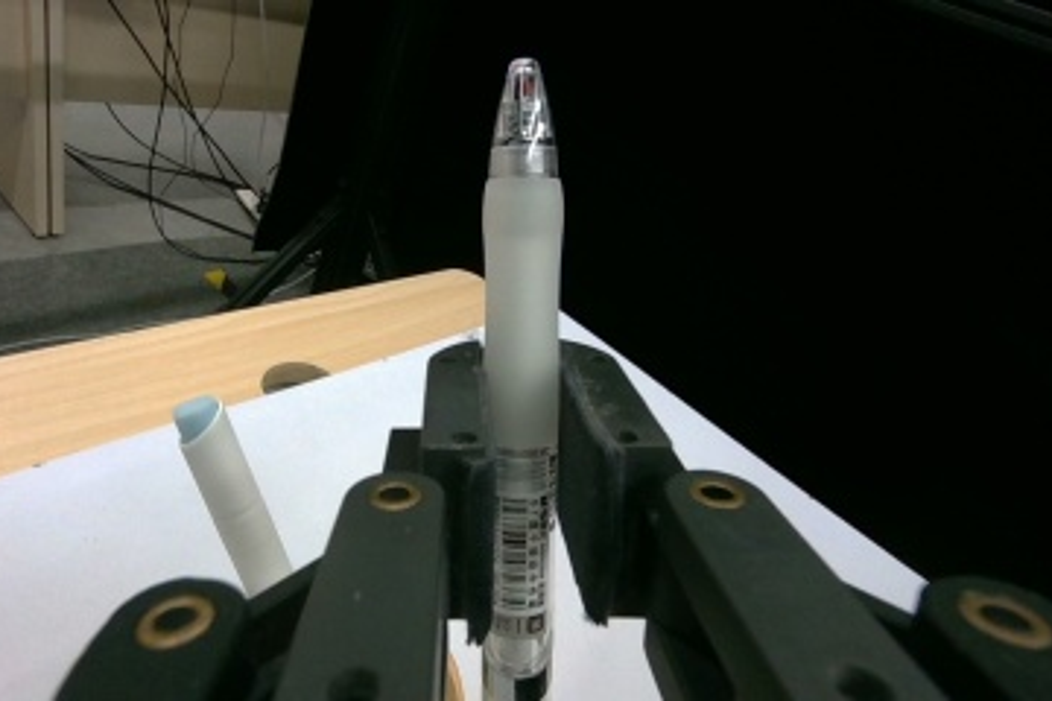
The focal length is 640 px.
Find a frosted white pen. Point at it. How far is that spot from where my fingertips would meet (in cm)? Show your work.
Where the fingertips would meet: pixel (522, 387), depth ≈ 11.2 cm
Frosted white pen: pixel (220, 471), depth ≈ 14.8 cm
Forward = object depth - fingertip depth = 14.8 - 11.2 = 3.6 cm
Right of the fingertips ≈ -6.7 cm
Down from the fingertips ≈ 2.2 cm
Straight-line distance = √(forward² + right² + down²) = √(3.6² + (-6.7)² + 2.2²) = 7.9 cm
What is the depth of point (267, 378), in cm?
39.1
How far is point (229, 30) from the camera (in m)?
1.483
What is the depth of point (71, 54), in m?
1.316
